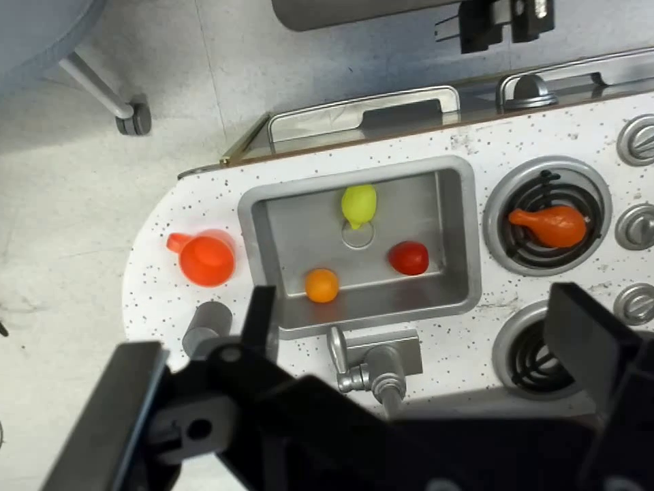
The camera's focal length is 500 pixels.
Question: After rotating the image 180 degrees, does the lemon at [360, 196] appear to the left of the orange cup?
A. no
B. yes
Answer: B.

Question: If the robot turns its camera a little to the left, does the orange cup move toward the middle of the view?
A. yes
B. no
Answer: A.

